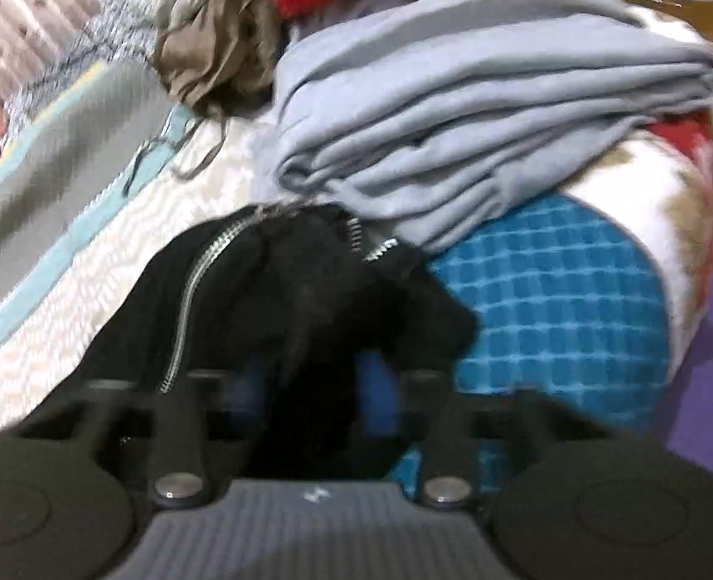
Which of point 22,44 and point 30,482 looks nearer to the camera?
point 30,482

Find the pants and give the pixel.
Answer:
[262, 295]

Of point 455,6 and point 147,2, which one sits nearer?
point 455,6

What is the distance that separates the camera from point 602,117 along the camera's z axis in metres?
0.177

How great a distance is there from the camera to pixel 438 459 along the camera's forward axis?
0.220ft

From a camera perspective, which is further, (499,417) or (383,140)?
(383,140)

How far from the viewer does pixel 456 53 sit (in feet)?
0.603

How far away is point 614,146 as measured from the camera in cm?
18.1

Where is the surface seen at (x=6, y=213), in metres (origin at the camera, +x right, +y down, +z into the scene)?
(-0.486, -0.096, 0.489)

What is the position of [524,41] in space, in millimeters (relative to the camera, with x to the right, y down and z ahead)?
(84, -117, 185)

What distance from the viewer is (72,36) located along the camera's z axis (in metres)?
1.013

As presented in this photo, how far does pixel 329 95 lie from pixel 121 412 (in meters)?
0.175

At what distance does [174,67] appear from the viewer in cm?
36.4

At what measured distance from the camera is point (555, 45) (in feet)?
0.584

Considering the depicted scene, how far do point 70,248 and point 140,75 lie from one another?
1.020 feet

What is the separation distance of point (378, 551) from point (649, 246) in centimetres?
16.5

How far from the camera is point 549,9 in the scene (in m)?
0.203

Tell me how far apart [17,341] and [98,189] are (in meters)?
0.210
